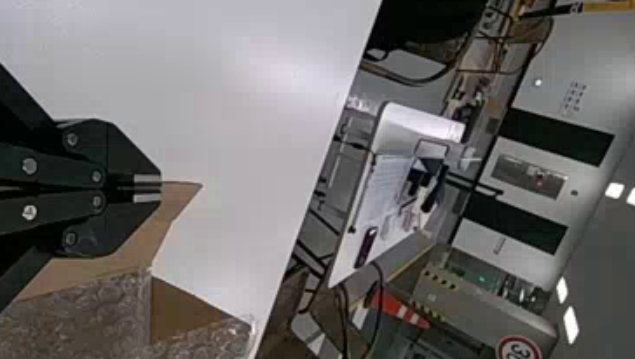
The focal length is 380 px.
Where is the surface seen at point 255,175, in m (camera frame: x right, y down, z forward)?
(-0.076, -0.005, 0.461)

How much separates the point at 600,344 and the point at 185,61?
625.6 centimetres

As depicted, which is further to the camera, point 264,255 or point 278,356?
point 278,356

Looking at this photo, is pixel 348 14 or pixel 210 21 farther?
pixel 348 14

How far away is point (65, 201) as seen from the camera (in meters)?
0.108

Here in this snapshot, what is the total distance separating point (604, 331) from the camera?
4.854 m

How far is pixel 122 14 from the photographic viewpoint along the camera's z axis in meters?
0.263

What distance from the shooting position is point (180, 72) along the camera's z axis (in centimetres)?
31.8

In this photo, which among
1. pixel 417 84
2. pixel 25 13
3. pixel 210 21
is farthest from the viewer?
pixel 417 84

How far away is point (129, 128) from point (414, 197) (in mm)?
1192

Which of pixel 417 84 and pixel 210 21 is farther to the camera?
pixel 417 84

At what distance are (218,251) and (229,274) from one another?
0.177 feet

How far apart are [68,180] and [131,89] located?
0.671ft

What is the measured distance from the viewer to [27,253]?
0.103 metres

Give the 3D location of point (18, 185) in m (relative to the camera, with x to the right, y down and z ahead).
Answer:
(-0.079, 0.002, 0.098)

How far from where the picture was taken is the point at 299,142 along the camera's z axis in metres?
0.512

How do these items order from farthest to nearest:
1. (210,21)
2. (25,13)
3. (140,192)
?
1. (210,21)
2. (25,13)
3. (140,192)

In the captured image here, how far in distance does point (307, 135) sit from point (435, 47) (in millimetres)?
951

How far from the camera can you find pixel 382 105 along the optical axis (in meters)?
1.040

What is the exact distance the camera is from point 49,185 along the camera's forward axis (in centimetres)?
10.5

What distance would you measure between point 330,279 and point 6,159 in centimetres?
113.8

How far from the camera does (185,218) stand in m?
0.389

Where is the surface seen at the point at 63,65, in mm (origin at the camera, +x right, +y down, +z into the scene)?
(-166, -75, 244)
